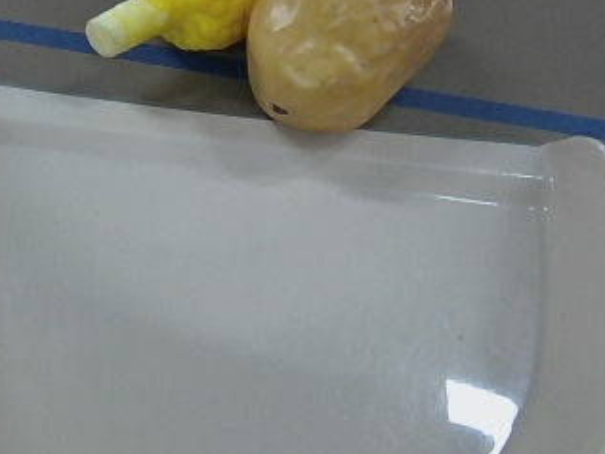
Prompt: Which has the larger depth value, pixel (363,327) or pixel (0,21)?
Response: pixel (0,21)

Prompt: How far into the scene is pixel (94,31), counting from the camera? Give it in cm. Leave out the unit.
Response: 28.9

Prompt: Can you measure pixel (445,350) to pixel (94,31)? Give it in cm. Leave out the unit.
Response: 15.2

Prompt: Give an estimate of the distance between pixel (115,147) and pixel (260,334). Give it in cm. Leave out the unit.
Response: 8.2

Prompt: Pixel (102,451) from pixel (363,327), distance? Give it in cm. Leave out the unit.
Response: 8.6

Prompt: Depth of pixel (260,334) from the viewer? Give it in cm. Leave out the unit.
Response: 26.8

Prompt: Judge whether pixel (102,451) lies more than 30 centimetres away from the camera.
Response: no

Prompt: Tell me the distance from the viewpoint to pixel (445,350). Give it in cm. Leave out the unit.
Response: 27.5

